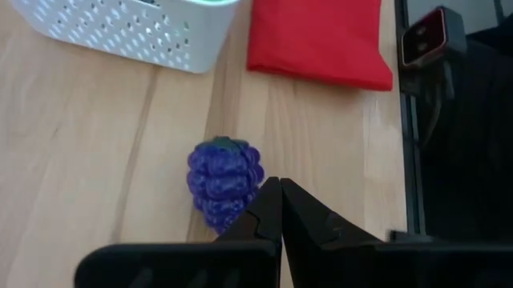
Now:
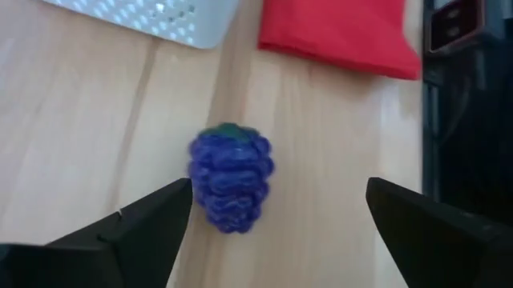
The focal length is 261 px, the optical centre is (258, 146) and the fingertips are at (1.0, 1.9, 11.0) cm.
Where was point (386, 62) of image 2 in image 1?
[362, 76]
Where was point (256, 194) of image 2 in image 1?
[248, 197]
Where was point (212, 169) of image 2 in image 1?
[208, 176]
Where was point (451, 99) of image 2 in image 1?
[428, 108]
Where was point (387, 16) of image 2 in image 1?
[363, 34]
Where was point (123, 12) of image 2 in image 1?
[128, 46]
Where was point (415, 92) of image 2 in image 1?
[395, 101]
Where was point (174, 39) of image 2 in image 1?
[172, 66]
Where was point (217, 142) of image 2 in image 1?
[212, 152]
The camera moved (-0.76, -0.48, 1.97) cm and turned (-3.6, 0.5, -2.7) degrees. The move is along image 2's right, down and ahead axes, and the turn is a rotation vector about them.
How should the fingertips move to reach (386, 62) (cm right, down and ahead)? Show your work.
Match in image 1: (362, 76)
Lens distortion: small
Corrected for the turn = (362, 76) rotated by (3.6, -0.5, 2.7) degrees = (365, 63)
Parallax in x = 365 - 386 = -21 px
Pixels from centre = 365 - 258 = 107 px
Depth = (focal length × move right - pixels from centre × move ahead) / parallax = (261 × (-0.76) - 107 × 1.97) / (-21) = (-198.36 - 210.79) / (-21) = -409.15 / (-21) = 19.5 cm
Right of the camera ≈ 9.7 cm
Down from the camera ≈ -6.4 cm
Offset = (right, down, depth) - fingertips = (9.7, -6.4, 19.5) - (1.0, 1.9, 11.0) = (8.7, -8.3, 8.5) cm
Between the fingers? no
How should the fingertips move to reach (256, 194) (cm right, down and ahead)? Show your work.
Match in image 1: (248, 197)
Lens distortion: small
Corrected for the turn = (248, 197) rotated by (3.6, -0.5, 2.7) degrees = (244, 180)
Parallax in y = 180 - 194 = -14 px
Pixels from centre = 180 - 146 = 34 px
Depth = (focal length × move down - pixels from centre × move ahead) / parallax = (261 × (-0.48) - 34 × 1.97) / (-14) = (-125.28 - 66.98) / (-14) = -192.26 / (-14) = 13.7 cm
Right of the camera = (x - centre x) × depth / focal length = (256 - 258) × 13.7 / 261 = -0.1 cm
Down from the camera = (y - centre y) × depth / focal length = (194 - 146) × 13.7 / 261 = 2.5 cm
Offset = (right, down, depth) - fingertips = (-0.1, 2.5, 13.7) - (1.0, 1.9, 11.0) = (-1.1, 0.6, 2.7) cm
Between the fingers? no
